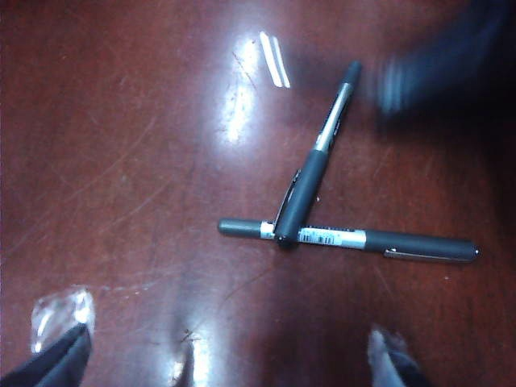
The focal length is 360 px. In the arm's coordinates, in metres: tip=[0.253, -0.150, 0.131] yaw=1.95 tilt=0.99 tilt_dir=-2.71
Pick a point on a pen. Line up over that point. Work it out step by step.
Pen: pixel (298, 201)
Where the gripper would land: (259, 362)
Error right in the picture ≈ 0.021 m
Error up in the picture ≈ 0.076 m
Picture right, in the arm's axes = (cos(yaw), sin(yaw)) = (cos(1.95), sin(1.95)) = (-0.370, 0.929)
Picture up, in the arm's axes = (-sin(yaw), cos(yaw)) = (-0.929, -0.370)
Move = error right × picture right + error up × picture up = 0.021 × (-0.370, 0.929) + 0.076 × (-0.929, -0.370) = (-0.078, -0.009) m
Target = tip + move = (0.253, -0.150) + (-0.078, -0.009) = (0.175, -0.159) m
Length of the move = √((-0.078)² + (-0.009)²) = 0.079 m
Already lined up (within 0.02 m)? 0.079 ≥ 0.02, so no
